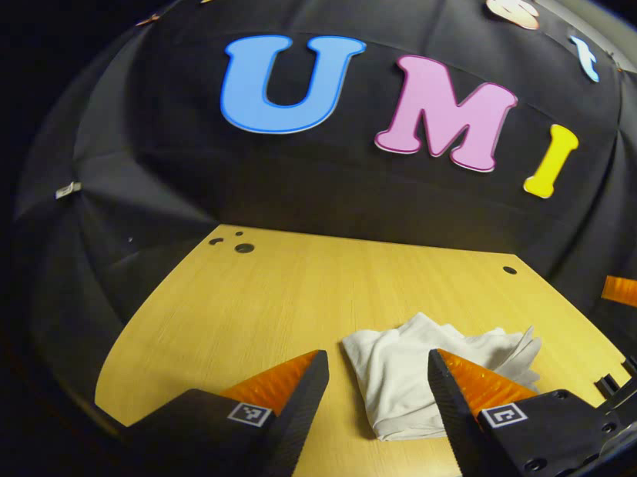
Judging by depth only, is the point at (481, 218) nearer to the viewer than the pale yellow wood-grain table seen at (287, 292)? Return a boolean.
False
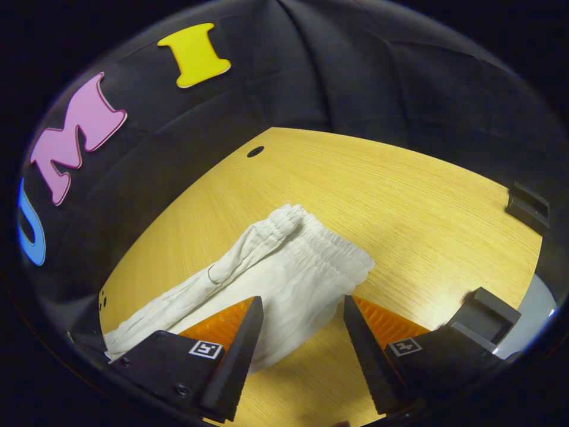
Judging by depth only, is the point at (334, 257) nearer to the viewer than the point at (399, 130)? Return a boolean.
True
